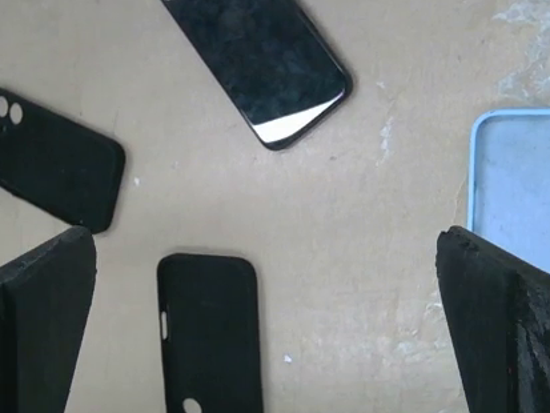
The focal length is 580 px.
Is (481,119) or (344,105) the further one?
(344,105)

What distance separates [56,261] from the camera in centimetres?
12.3

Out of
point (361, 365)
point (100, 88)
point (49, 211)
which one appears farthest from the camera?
point (49, 211)

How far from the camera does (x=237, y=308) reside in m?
0.397

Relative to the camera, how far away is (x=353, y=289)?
0.363m

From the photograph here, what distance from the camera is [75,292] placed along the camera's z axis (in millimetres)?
135

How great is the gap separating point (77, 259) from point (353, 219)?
0.783 feet

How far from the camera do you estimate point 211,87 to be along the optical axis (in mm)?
384

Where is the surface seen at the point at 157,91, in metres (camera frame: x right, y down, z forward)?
(-0.082, -0.081, 0.402)

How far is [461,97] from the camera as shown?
317mm

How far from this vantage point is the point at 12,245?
0.492 meters

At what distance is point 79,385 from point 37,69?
0.258 metres

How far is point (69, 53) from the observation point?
43.1 cm

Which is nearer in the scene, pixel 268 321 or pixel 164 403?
pixel 268 321

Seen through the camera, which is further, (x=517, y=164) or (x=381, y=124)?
(x=381, y=124)

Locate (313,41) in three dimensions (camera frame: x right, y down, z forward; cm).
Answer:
(2.3, -9.8, 34.1)

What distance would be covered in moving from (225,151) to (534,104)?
190 millimetres

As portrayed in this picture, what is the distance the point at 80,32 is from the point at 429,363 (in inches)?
13.13

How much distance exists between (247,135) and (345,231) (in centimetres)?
8.9

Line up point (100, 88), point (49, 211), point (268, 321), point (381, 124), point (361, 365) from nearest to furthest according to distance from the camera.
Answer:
point (381, 124), point (361, 365), point (268, 321), point (100, 88), point (49, 211)

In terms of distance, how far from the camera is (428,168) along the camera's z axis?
33.1 centimetres

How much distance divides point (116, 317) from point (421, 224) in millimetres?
249

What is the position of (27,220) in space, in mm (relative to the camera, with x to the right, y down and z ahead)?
(-206, 11, 478)
